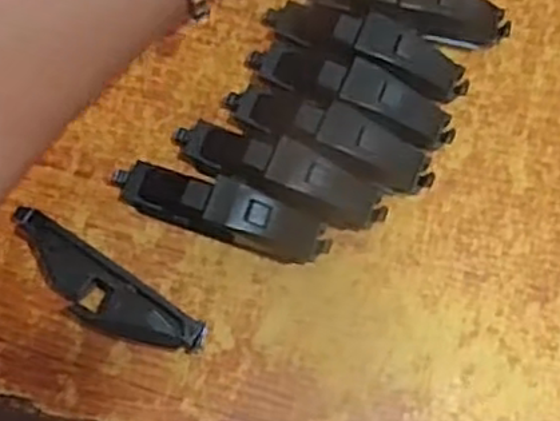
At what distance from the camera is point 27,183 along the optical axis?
1.042ft

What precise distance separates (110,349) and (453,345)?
12.6 centimetres

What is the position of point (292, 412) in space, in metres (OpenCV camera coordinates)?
(0.004, 0.073, 0.303)

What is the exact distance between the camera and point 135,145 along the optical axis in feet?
1.067

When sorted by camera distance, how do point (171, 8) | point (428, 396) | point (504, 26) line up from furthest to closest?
1. point (504, 26)
2. point (428, 396)
3. point (171, 8)

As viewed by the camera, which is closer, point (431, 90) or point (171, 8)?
point (171, 8)

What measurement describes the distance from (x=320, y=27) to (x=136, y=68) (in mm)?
75

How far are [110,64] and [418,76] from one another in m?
0.119

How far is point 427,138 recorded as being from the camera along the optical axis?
32.2cm

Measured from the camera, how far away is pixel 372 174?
31.3 centimetres

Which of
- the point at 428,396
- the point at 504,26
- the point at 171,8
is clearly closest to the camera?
the point at 171,8

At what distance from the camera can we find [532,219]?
1.084ft

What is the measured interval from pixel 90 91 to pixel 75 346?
0.095 meters

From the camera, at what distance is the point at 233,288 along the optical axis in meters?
0.315

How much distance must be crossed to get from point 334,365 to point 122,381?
7.8 centimetres

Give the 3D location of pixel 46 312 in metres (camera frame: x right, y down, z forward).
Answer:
(-0.086, 0.037, 0.305)

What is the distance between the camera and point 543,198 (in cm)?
33.4

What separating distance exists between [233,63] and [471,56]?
9.7 cm

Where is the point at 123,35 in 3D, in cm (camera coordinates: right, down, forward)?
(-5.1, -5.7, 27.1)

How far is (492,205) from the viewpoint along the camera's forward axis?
33.1cm

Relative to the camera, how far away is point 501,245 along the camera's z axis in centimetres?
32.7

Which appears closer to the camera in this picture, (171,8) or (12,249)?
(171,8)
